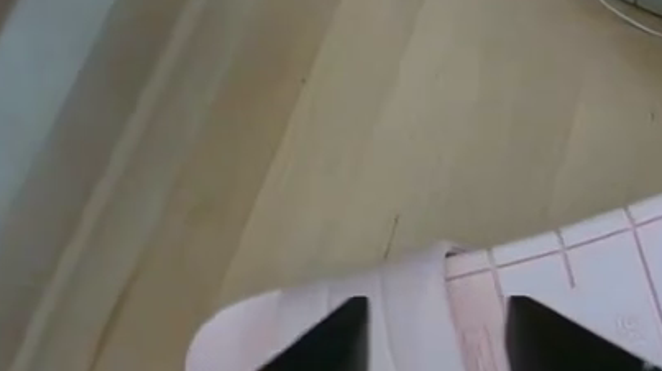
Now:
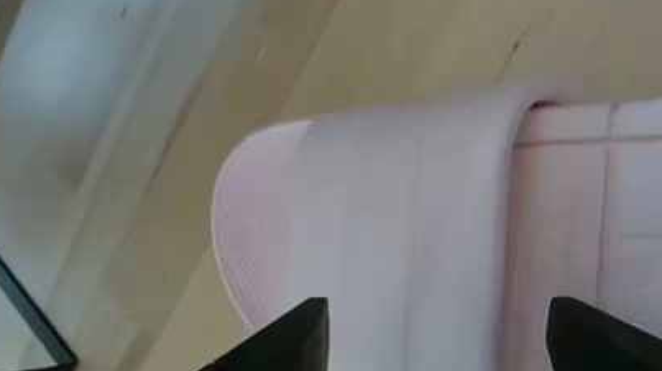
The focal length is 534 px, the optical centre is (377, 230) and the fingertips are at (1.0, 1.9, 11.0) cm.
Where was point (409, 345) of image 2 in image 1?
out of view
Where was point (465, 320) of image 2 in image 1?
out of view
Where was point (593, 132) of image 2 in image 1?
[483, 265]
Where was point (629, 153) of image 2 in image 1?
[504, 272]
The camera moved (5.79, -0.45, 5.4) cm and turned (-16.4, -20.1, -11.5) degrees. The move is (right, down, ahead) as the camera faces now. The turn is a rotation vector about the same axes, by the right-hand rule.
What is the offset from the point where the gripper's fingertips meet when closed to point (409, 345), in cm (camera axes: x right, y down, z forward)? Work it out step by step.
In image 1: out of view, so can't triangulate
Depth by eye ≈ 12.1 cm
Right of the camera = (x − centre x) × depth ÷ focal length = (409 − 377) × 12.1 ÷ 534 = 0.7 cm
Down from the camera = (y − centre y) × depth ÷ focal length = (345 − 230) × 12.1 ÷ 534 = 2.6 cm
Offset = (right, down, depth) − fingertips = (0.7, 2.6, 12.1) − (1.0, 1.9, 11.0) = (-0.3, 0.7, 1.1) cm
Between the fingers? maybe
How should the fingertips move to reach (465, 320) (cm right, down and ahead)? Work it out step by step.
In image 1: out of view, so can't triangulate
Depth by eye ≈ 11.2 cm
Right of the camera = (x − centre x) × depth ÷ focal length = (465 − 377) × 11.2 ÷ 534 = 1.8 cm
Down from the camera = (y − centre y) × depth ÷ focal length = (320 − 230) × 11.2 ÷ 534 = 1.9 cm
Offset = (right, down, depth) − fingertips = (1.8, 1.9, 11.2) − (1.0, 1.9, 11.0) = (0.8, 0.0, 0.2) cm
Between the fingers? yes
